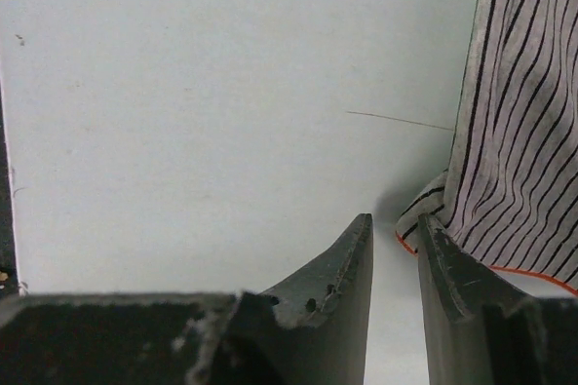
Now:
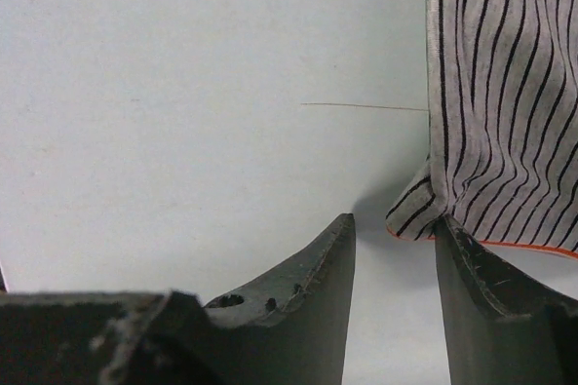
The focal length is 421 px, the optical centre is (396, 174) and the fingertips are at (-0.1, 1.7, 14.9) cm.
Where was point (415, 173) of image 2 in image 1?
[429, 181]
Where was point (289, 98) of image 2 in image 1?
[333, 105]
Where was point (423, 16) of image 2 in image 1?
[467, 42]
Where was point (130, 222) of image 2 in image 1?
[158, 211]
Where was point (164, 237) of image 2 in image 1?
[189, 228]
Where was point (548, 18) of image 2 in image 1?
[567, 61]
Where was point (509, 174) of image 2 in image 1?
[509, 200]
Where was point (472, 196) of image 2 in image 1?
[476, 221]
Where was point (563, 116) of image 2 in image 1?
[568, 151]
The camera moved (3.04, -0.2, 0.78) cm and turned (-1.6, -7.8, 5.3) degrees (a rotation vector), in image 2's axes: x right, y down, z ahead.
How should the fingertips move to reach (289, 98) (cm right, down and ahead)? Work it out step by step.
Match in image 1: (333, 105)
Lens distortion: small
Without the rotation = (333, 105) rotated by (1.6, 7.8, -5.3) degrees = (384, 97)
Disparity in x = 384 - 289 = 95 px
Pixels from centre = 384 - 396 = -12 px
Depth = (focal length × move right - pixels from centre × move ahead) / disparity = (421 × 3.04 - (-12) × 0.78) / 95 = (1279.84 - (-9.36)) / 95 = 1289.2 / 95 = 13.6 cm
Right of the camera = (x - centre x) × depth / focal length = (289 - 396) × 13.6 / 421 = -3.5 cm
Down from the camera = (y - centre y) × depth / focal length = (98 - 174) × 13.6 / 421 = -2.5 cm
Offset = (right, down, depth) - fingertips = (-3.5, -2.5, 13.6) - (-0.1, 1.7, 14.9) = (-3.4, -4.2, -1.3) cm
If I closed now, would that point be between the fingertips? no
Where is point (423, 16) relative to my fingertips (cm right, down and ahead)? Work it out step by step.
Match in image 1: (467, 42)
Lens distortion: small
Without the rotation = (467, 42) rotated by (1.6, 7.8, -5.3) degrees = (515, 16)
Disparity in x = 515 - 423 = 92 px
Pixels from centre = 515 - 396 = 119 px
Depth = (focal length × move right - pixels from centre × move ahead) / disparity = (421 × 3.04 - 119 × 0.78) / 92 = (1279.84 - 92.82) / 92 = 1187.02 / 92 = 12.9 cm
Right of the camera = (x - centre x) × depth / focal length = (423 - 396) × 12.9 / 421 = 0.8 cm
Down from the camera = (y - centre y) × depth / focal length = (16 - 174) × 12.9 / 421 = -4.8 cm
Offset = (right, down, depth) - fingertips = (0.8, -4.8, 12.9) - (-0.1, 1.7, 14.9) = (0.9, -6.5, -2.0) cm
If I closed now, would that point be between the fingertips? no
